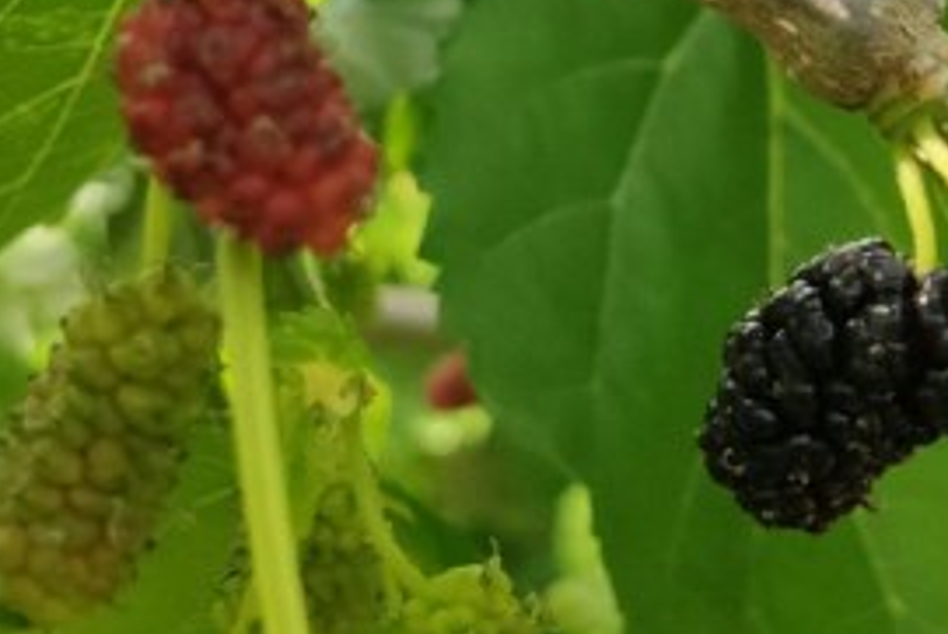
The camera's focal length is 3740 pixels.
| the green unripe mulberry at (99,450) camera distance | 0.207 meters |
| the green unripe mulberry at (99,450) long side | 0.021 meters |
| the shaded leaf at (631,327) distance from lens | 0.288 meters |
